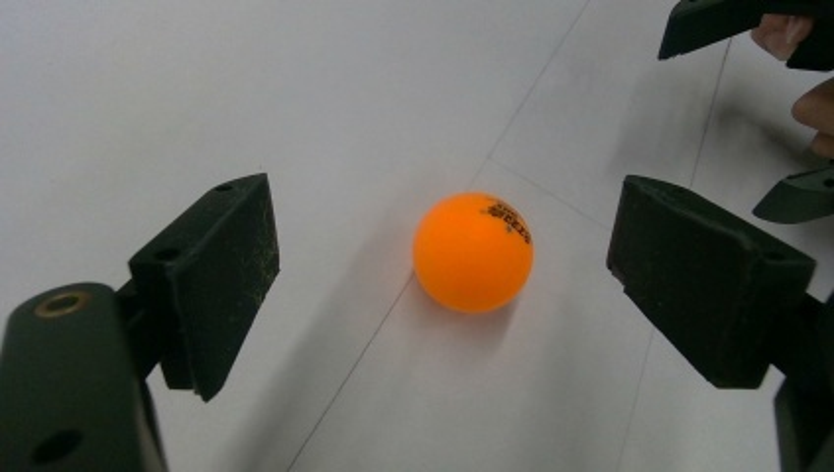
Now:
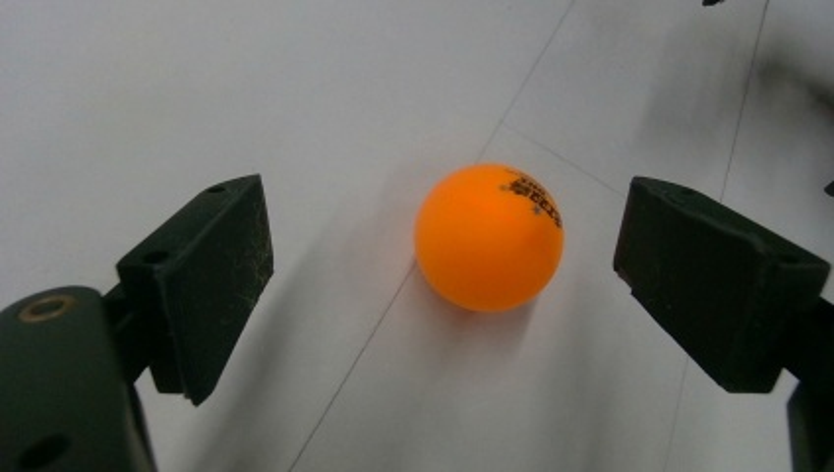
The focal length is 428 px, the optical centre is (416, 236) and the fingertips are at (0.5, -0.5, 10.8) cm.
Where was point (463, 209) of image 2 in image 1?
[452, 228]
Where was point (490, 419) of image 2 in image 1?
[477, 406]
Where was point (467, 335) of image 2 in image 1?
[457, 334]
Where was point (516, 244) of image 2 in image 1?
[495, 257]
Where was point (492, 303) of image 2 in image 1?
[477, 306]
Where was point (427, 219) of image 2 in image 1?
[424, 236]
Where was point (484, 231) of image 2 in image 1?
[469, 245]
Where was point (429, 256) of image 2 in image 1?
[426, 267]
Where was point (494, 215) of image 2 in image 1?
[479, 233]
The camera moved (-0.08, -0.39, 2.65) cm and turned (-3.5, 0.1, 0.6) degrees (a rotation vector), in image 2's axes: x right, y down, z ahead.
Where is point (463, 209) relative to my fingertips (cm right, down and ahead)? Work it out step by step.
Match in image 1: (452, 228)
Lens distortion: small
Corrected for the turn = (452, 228) rotated by (3.5, -0.1, -0.6) degrees = (451, 201)
Parallax in x = 451 - 463 = -12 px
Pixels from centre = 451 - 416 = 35 px
Depth = (focal length * move right - pixels from centre * move ahead) / parallax = (428 * (-0.08) - 35 * 2.65) / (-12) = (-34.24 - 92.75) / (-12) = -126.99 / (-12) = 10.6 cm
Right of the camera = (x - centre x) * depth / focal length = (463 - 416) * 10.6 / 428 = 1.2 cm
Down from the camera = (y - centre y) * depth / focal length = (209 - 236) * 10.6 / 428 = -0.7 cm
Offset = (right, down, depth) - fingertips = (1.2, -0.7, 10.6) - (0.5, -0.5, 10.8) = (0.7, -0.2, -0.2) cm
Would the fingertips close on that exact spot? yes
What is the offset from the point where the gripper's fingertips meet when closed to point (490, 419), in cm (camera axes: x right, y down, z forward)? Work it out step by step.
Match in image 1: (477, 406)
Lens distortion: small
Corrected for the turn = (477, 406) rotated by (3.5, -0.1, -0.6) degrees = (477, 376)
Parallax in y = 376 - 419 = -43 px
Pixels from centre = 376 - 236 = 140 px
Depth = (focal length * move down - pixels from centre * move ahead) / parallax = (428 * (-0.39) - 140 * 2.65) / (-43) = (-166.92 - 371) / (-43) = -537.92 / (-43) = 12.5 cm
Right of the camera = (x - centre x) * depth / focal length = (490 - 416) * 12.5 / 428 = 2.2 cm
Down from the camera = (y - centre y) * depth / focal length = (419 - 236) * 12.5 / 428 = 5.3 cm
Offset = (right, down, depth) - fingertips = (2.2, 5.3, 12.5) - (0.5, -0.5, 10.8) = (1.7, 5.8, 1.7) cm
Would the fingertips close on that exact spot? no
